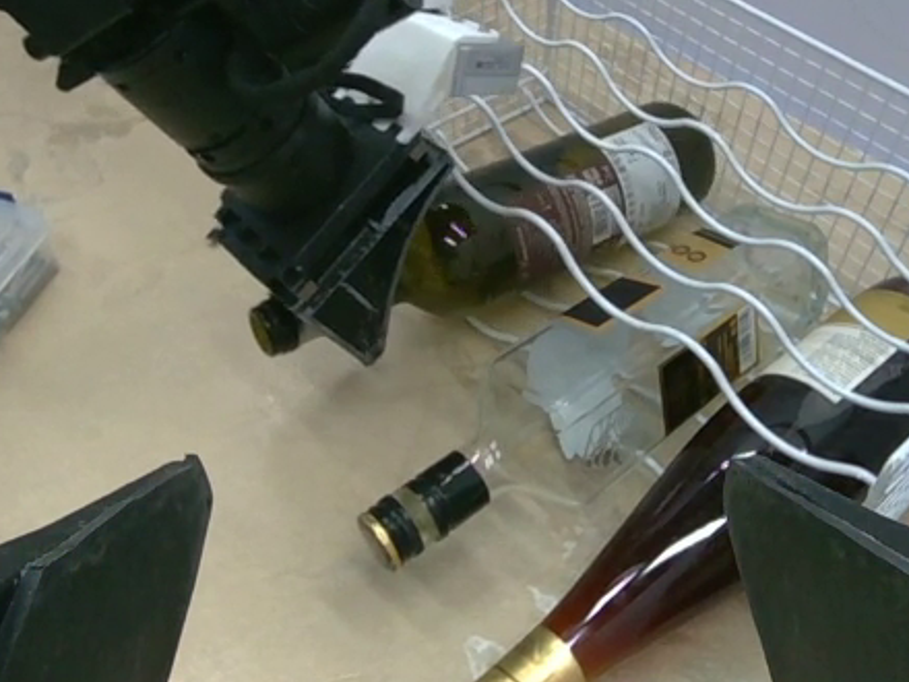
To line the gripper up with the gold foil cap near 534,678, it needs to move 0.9 inches right.
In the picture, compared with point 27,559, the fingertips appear higher.
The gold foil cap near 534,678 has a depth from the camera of 13.6 inches.
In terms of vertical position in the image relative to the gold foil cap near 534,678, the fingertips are further up.
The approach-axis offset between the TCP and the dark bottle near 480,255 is 10.2 inches.
